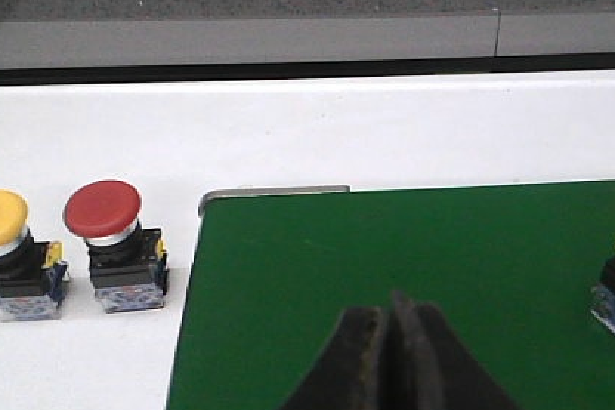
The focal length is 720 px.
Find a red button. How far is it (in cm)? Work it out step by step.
Location: (102, 207)
Edge pixels: (65, 209), (139, 209)
Apparent size = 139 − 65 = 74 px
Actual size ≈ 3.7 cm
Distance = focal length × actual size ÷ apparent size = 720 × 3.7 ÷ 74 = 36.0 cm
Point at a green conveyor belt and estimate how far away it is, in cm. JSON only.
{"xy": [509, 256], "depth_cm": 35.1}
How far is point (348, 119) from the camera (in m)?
0.527
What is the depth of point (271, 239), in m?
0.364
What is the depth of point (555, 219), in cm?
36.6
